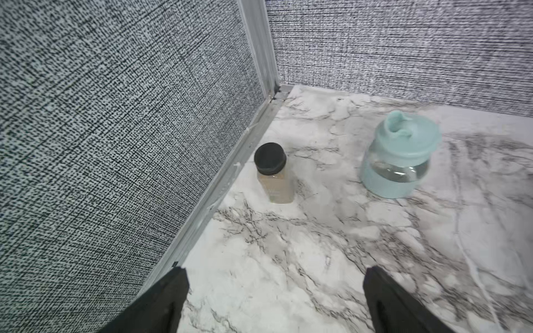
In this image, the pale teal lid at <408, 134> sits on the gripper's right.
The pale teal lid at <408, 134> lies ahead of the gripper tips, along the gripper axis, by 14.8 cm.
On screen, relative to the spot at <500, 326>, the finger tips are higher.
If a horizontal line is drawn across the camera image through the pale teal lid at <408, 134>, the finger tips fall below it.
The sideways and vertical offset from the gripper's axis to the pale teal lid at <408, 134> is 15.8 cm right and 2.5 cm up.
